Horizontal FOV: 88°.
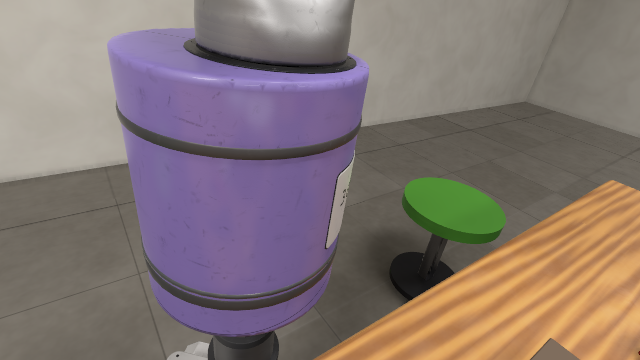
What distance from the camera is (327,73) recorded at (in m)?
0.33

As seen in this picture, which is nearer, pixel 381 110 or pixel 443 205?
pixel 443 205

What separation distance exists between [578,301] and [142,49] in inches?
32.07

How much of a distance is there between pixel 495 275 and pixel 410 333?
25.6cm

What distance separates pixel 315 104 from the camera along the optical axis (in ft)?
1.01

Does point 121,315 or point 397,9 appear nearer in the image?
point 121,315

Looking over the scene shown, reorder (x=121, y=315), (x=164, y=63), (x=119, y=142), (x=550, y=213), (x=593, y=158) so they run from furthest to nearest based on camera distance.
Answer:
(x=593, y=158) → (x=550, y=213) → (x=119, y=142) → (x=121, y=315) → (x=164, y=63)

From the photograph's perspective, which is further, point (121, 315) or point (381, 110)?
point (381, 110)

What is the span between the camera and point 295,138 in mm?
315

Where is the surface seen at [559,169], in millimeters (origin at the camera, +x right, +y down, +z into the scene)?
(2296, -101, 3198)

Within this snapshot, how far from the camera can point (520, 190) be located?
2.71m

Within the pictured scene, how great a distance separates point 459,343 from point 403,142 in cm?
291.3

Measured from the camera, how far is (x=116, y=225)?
5.820 feet

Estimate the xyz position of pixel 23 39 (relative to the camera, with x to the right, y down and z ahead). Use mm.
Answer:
(-1540, -730, 1733)

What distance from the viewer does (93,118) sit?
2082 mm

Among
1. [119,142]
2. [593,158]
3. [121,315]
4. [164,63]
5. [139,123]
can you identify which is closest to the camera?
[164,63]

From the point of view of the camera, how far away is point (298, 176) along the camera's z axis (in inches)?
13.40

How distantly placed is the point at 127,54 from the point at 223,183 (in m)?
0.14

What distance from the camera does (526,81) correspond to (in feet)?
17.17

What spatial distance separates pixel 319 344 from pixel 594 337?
3.198 feet

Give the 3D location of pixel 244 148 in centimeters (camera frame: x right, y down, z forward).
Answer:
(-6.9, -2.9, 30.4)

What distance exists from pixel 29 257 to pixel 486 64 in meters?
4.87

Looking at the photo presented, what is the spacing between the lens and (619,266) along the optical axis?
743 millimetres
